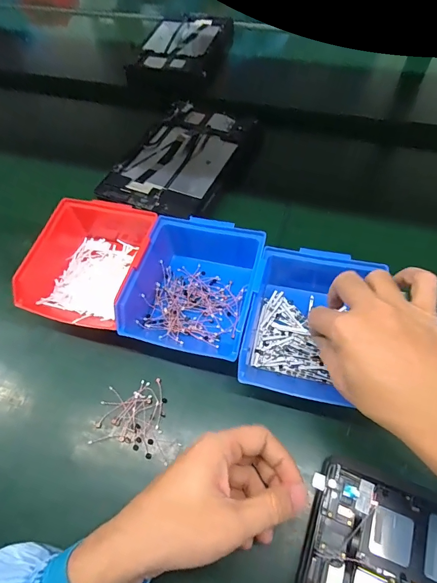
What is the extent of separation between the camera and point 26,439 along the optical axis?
1.126ft

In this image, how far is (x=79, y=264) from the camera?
432 mm

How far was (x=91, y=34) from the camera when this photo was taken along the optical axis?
5.520 ft

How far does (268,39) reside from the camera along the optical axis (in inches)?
46.84

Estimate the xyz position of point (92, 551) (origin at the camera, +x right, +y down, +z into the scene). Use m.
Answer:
(-0.077, 0.159, 0.220)

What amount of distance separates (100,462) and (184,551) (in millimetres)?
142

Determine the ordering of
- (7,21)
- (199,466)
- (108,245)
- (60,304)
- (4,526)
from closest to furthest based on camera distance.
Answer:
1. (199,466)
2. (4,526)
3. (60,304)
4. (108,245)
5. (7,21)

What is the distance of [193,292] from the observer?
1.326 ft

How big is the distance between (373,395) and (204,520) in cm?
13.5

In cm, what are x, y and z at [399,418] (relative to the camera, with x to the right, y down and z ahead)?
(11.7, 8.3, 23.3)

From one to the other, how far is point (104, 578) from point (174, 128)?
55.5 centimetres

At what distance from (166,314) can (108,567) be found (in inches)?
8.97

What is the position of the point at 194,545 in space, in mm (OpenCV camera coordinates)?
(-14, 153, 216)

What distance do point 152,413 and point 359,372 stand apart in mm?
198

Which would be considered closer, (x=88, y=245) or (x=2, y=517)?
(x=2, y=517)

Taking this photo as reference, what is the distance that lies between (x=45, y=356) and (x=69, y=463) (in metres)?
0.121

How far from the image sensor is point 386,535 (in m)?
0.342

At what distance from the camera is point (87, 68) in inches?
69.31

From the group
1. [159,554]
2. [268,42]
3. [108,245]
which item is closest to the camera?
[159,554]

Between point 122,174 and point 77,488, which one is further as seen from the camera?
point 122,174

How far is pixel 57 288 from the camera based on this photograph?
1.366 feet

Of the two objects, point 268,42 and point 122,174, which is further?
point 268,42

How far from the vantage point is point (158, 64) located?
66.8cm
